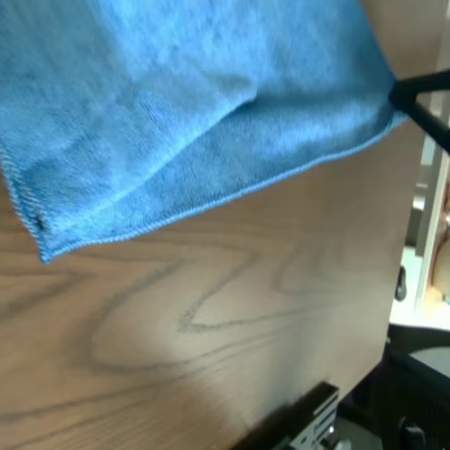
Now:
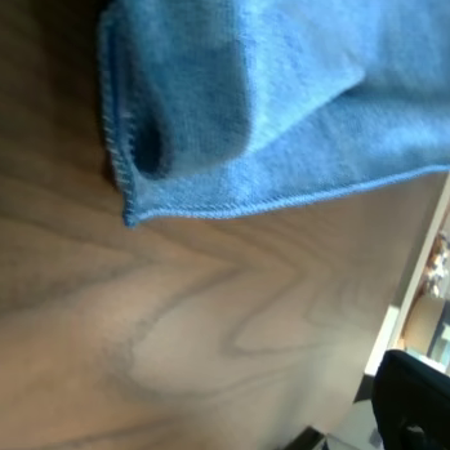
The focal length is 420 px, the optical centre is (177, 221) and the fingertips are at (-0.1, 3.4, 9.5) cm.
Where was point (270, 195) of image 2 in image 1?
[162, 215]
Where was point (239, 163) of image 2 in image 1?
[127, 199]
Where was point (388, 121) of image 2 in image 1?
[279, 127]
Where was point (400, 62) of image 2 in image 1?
[295, 69]
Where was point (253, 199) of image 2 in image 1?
[147, 221]
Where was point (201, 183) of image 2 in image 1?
[102, 219]
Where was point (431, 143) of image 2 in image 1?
[324, 136]
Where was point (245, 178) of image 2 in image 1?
[136, 208]
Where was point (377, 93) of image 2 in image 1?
[270, 103]
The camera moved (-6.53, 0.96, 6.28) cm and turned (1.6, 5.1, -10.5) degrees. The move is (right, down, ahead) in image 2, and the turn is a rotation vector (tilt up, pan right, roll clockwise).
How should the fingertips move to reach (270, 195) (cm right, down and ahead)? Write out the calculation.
Match in image 1: (162, 215)
Lens distortion: small
Without the rotation = (162, 215) rotated by (-1.6, -5.1, 10.5) degrees = (125, 221)
Parallax in x = 125 - 270 = -145 px
Pixels from centre = 125 - 177 = -52 px
Depth = (focal length * move right - pixels from centre * move ahead) / parallax = (420 * (-6.53) - (-52) * 6.28) / (-145) = (-2742.6 - (-326.56)) / (-145) = -2416.04 / (-145) = 16.7 cm
Right of the camera = (x - centre x) * depth / focal length = (270 - 177) * 16.7 / 420 = 3.7 cm
Down from the camera = (y - centre y) * depth / focal length = (195 - 221) * 16.7 / 420 = -1.0 cm
From the fingertips = (right, down, depth) - fingertips = (3.7, -1.0, 16.7) - (-0.1, 3.4, 9.5) = (3.8, -4.4, 7.2) cm
Is that point where the fingertips would close? no
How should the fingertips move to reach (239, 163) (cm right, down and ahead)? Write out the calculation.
Match in image 1: (127, 199)
Lens distortion: small
Without the rotation = (127, 199) rotated by (-1.6, -5.1, 10.5) degrees = (93, 198)
Parallax in x = 93 - 239 = -146 px
Pixels from centre = 93 - 177 = -84 px
Depth = (focal length * move right - pixels from centre * move ahead) / parallax = (420 * (-6.53) - (-84) * 6.28) / (-146) = (-2742.6 - (-527.52)) / (-146) = -2215.08 / (-146) = 15.2 cm
Right of the camera = (x - centre x) * depth / focal length = (239 - 177) * 15.2 / 420 = 2.2 cm
Down from the camera = (y - centre y) * depth / focal length = (163 - 221) * 15.2 / 420 = -2.1 cm
From the fingertips = (right, down, depth) - fingertips = (2.2, -2.1, 15.2) - (-0.1, 3.4, 9.5) = (2.3, -5.5, 5.7) cm
Is that point where the fingertips would close? no
